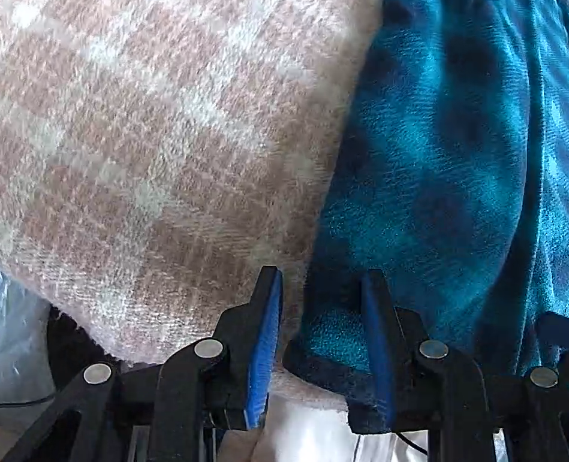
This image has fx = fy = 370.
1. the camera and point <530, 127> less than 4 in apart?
No
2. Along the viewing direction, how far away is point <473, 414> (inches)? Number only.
2.3
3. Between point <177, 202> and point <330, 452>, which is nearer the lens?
point <177, 202>
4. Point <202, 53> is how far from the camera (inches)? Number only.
5.5
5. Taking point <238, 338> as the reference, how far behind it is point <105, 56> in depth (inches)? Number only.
1.4
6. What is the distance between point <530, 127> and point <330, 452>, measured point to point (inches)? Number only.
14.4
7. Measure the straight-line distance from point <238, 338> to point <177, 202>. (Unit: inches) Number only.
2.5
